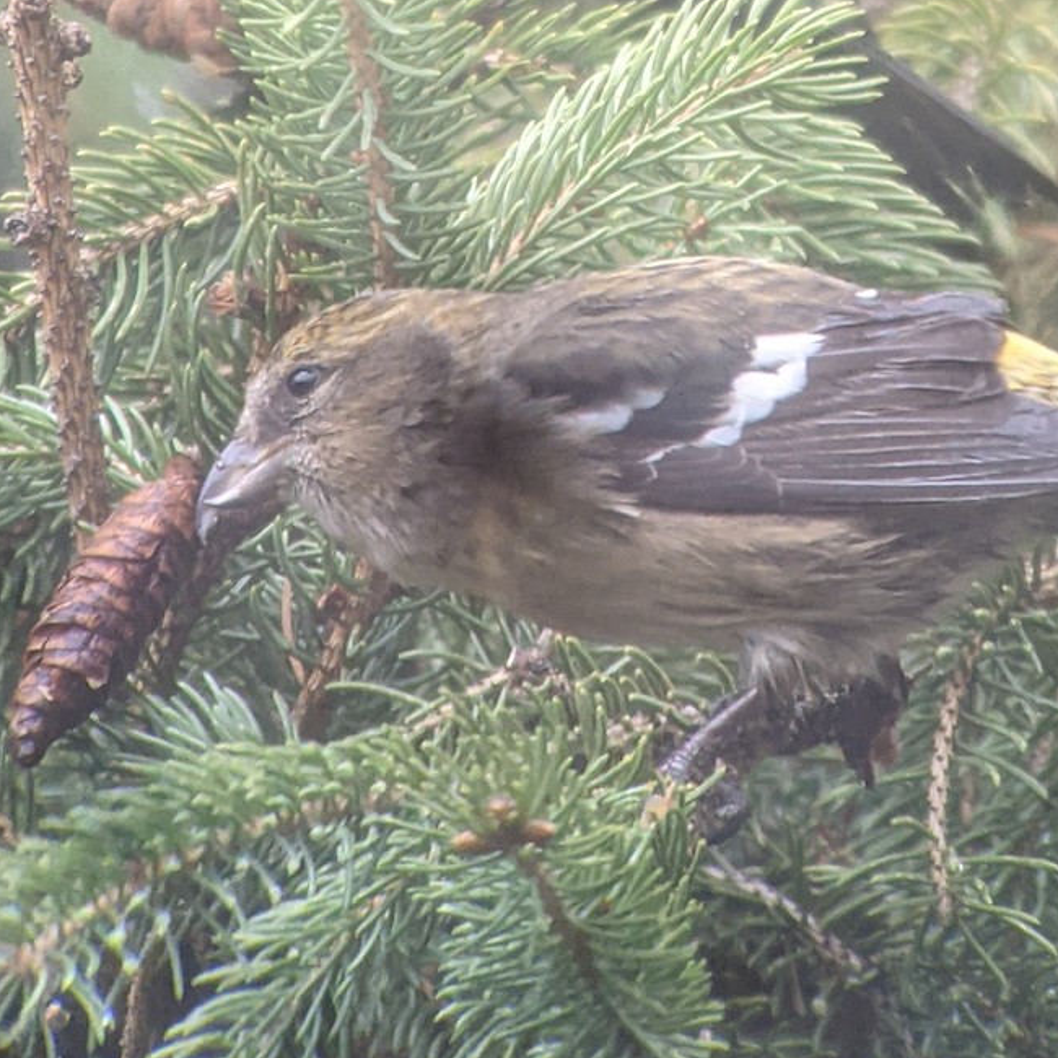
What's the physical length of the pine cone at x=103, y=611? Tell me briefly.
Best guess, 3.9 cm.
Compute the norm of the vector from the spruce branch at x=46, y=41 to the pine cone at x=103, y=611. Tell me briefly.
Looks like 6.5 cm.
